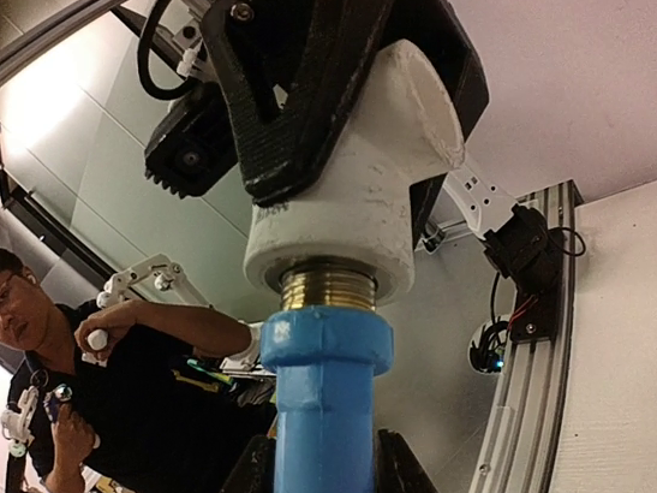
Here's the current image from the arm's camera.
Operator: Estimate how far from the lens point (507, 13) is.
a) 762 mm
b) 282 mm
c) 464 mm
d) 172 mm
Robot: c
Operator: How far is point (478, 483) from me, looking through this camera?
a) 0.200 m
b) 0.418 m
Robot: b
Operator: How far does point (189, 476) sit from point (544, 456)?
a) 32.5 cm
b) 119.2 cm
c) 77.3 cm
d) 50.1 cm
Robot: c
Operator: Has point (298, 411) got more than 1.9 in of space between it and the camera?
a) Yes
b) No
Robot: a
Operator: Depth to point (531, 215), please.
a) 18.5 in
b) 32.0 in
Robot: a
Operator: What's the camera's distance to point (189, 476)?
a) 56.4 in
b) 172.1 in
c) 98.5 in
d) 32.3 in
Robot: d
